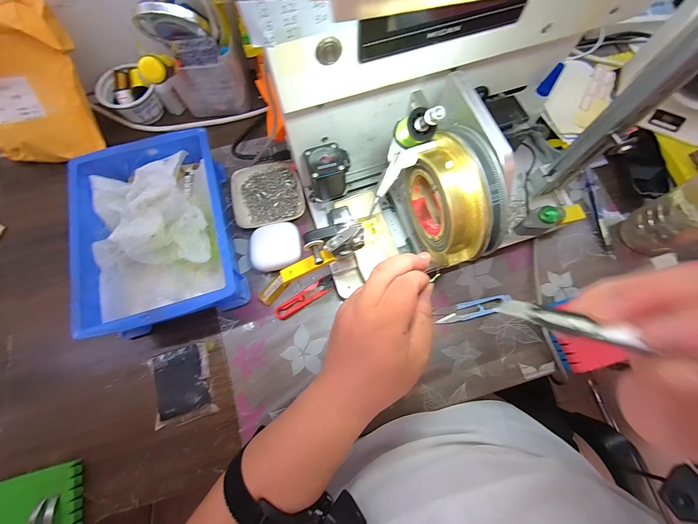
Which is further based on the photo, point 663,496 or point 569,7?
point 569,7

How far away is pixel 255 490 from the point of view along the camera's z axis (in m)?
0.233

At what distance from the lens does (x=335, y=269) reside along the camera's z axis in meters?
0.392

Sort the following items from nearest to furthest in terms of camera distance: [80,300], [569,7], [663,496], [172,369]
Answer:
[663,496] → [569,7] → [80,300] → [172,369]

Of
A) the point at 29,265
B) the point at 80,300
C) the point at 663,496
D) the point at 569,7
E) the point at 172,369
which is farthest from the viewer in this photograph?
the point at 29,265

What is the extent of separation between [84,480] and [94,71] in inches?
21.85

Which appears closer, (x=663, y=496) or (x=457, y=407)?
(x=663, y=496)

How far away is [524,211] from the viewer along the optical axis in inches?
16.52

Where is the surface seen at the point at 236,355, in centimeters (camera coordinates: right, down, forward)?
(-14.6, 12.1, 39.1)

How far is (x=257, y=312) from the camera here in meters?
0.403

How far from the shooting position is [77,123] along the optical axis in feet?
1.458

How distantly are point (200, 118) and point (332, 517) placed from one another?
576mm

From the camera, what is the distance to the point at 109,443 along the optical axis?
361mm

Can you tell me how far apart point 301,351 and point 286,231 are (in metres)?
0.159

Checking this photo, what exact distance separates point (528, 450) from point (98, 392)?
0.493 m

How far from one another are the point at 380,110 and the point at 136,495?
1.692 ft

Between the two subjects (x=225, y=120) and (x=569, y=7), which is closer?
(x=569, y=7)

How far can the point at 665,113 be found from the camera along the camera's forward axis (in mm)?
448

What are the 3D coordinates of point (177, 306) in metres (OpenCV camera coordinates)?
(-0.188, 0.049, 0.332)

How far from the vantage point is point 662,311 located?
114 millimetres

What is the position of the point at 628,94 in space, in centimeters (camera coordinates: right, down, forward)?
(25.8, -15.4, 27.9)

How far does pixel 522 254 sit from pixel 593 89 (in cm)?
27.8

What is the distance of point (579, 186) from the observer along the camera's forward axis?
449 mm
